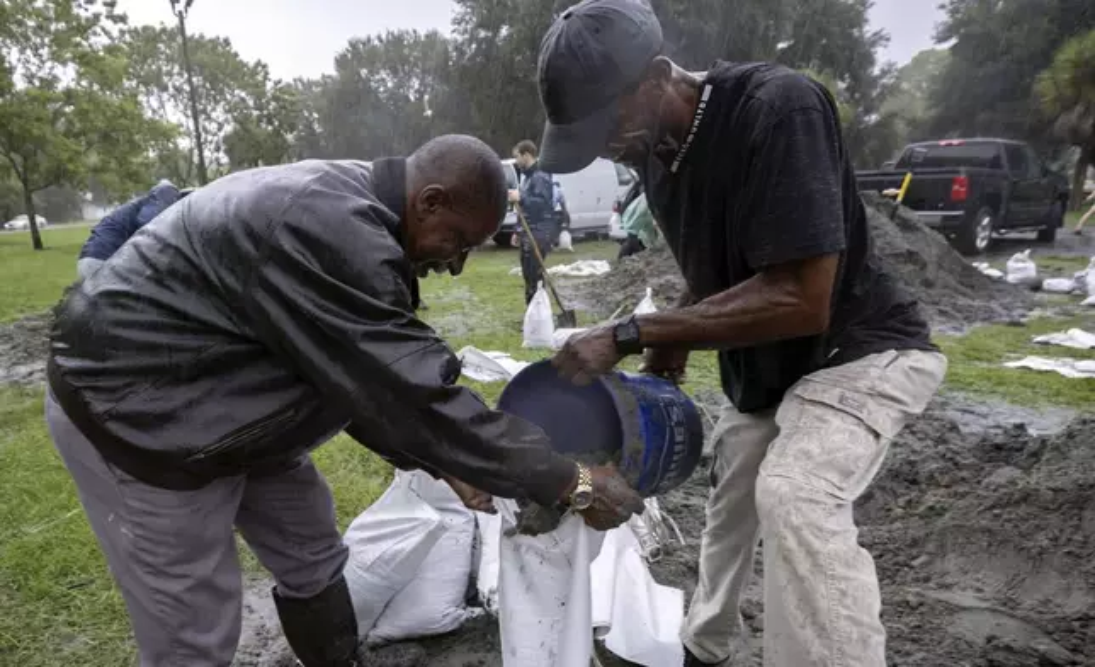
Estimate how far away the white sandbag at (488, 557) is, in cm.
257.4
